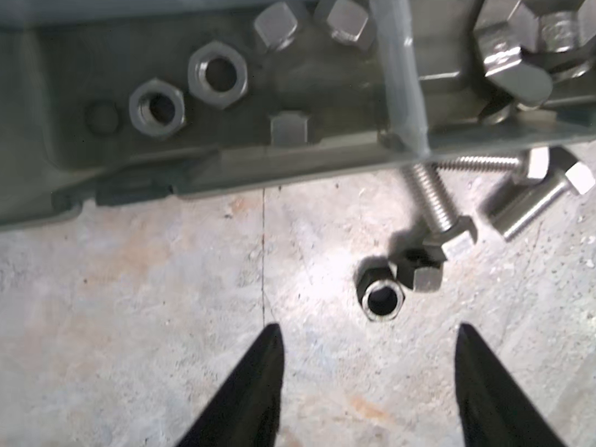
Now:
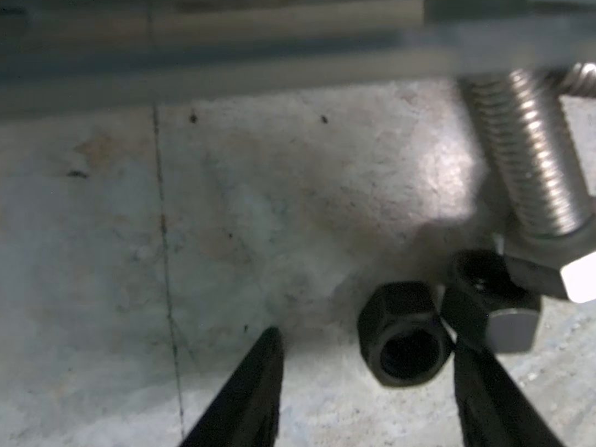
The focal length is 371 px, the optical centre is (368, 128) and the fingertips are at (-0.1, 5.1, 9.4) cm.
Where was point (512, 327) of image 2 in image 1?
[426, 276]
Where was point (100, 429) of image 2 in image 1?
[221, 359]
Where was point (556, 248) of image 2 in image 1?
[442, 237]
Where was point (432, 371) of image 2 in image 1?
[395, 310]
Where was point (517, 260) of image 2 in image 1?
[428, 246]
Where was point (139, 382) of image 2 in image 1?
[244, 329]
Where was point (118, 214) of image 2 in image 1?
[243, 235]
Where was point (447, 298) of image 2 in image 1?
[398, 270]
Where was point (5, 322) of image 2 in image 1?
[184, 293]
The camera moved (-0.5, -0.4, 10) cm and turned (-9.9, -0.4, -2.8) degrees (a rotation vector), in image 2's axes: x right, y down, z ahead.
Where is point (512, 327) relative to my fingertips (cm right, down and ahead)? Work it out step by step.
Match in image 1: (426, 276)
Lens distortion: small
With the camera's turn undone = (426, 276) rotated by (9.9, 0.4, 2.8) degrees = (420, 208)
Shift in y = 208 - 327 = -119 px
Pixels from centre = 208 - 128 = 80 px
Depth = (focal length × move down - pixels from centre × move ahead) / shift = (371 × (-0.4) - 80 × 10) / (-119) = (-148.4 - 800) / (-119) = -948.4 / (-119) = 8.0 cm
Right of the camera ≈ 3.1 cm
Down from the camera ≈ 4.0 cm
Offset = (right, down, depth) - fingertips = (3.1, 4.0, 8.0) - (-0.1, 5.1, 9.4) = (3.2, -1.1, -1.4) cm
Would closing now pinch that exact spot? maybe
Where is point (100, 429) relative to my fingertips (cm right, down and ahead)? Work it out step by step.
Match in image 1: (221, 359)
Lens distortion: small
With the camera's turn undone = (221, 359) rotated by (9.9, 0.4, 2.8) degrees = (227, 271)
Shift in y = 271 - 429 = -158 px
Pixels from centre = 271 - 128 = 143 px
Depth = (focal length × move down - pixels from centre × move ahead) / shift = (371 × (-0.4) - 143 × 10) / (-158) = (-148.4 - 1430) / (-158) = -1578.4 / (-158) = 10.0 cm
Right of the camera ≈ -7.3 cm
Down from the camera ≈ 7.6 cm
Offset = (right, down, depth) - fingertips = (-7.3, 7.6, 10.0) - (-0.1, 5.1, 9.4) = (-7.2, 2.5, 0.6) cm
Would closing now pinch that exact spot? no
